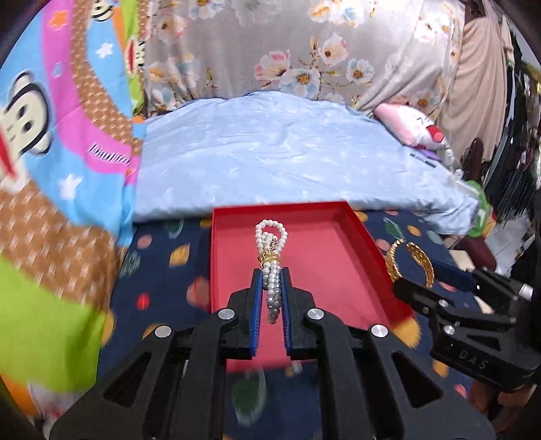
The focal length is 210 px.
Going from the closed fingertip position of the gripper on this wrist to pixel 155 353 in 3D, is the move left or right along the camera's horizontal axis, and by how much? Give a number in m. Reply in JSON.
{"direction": "left", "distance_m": 0.036}

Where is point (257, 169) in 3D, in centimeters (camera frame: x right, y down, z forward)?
(-3.0, -11.3, 45.3)

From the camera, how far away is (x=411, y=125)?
793 millimetres

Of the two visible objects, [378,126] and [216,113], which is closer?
[216,113]

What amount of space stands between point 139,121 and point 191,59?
1.459 feet

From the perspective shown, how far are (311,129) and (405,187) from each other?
408 mm

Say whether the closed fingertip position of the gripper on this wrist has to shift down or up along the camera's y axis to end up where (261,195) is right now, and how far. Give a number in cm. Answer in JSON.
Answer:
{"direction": "up", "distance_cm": 7.9}

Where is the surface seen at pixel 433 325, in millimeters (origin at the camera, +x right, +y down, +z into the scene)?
(103, 67, 88)

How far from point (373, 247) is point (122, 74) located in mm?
815

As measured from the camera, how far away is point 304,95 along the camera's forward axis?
0.977m

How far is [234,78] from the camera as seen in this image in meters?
0.858

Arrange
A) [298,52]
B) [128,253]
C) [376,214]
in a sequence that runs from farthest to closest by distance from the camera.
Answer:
1. [298,52]
2. [376,214]
3. [128,253]

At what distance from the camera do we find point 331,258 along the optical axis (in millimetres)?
329

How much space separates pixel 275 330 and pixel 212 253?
12.9 cm

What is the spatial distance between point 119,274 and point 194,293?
145mm

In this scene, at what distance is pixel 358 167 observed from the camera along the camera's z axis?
52.8cm

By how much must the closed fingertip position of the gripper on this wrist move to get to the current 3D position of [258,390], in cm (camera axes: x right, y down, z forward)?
(-1.4, 15.7, 4.4)

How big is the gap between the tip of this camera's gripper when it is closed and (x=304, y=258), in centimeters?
20.5

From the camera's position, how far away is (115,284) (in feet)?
0.833

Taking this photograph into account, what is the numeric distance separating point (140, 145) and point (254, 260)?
0.472 m

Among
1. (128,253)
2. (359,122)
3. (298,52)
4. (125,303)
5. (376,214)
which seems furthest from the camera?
(359,122)

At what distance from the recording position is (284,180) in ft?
1.409

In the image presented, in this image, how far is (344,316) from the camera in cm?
25.2

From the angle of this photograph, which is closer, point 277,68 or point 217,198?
point 217,198

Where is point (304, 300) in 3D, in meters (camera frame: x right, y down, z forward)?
(0.014, 0.034, 0.083)

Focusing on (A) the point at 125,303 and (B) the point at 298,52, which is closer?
(A) the point at 125,303

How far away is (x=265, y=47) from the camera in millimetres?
738
